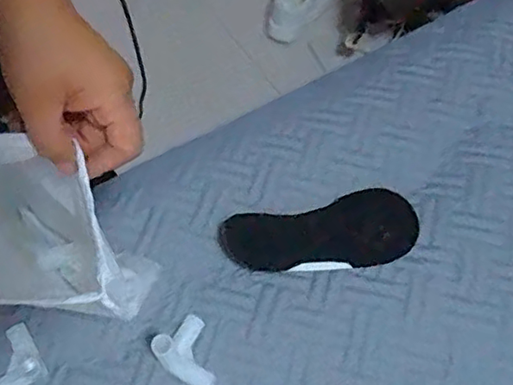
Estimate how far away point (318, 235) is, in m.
0.59
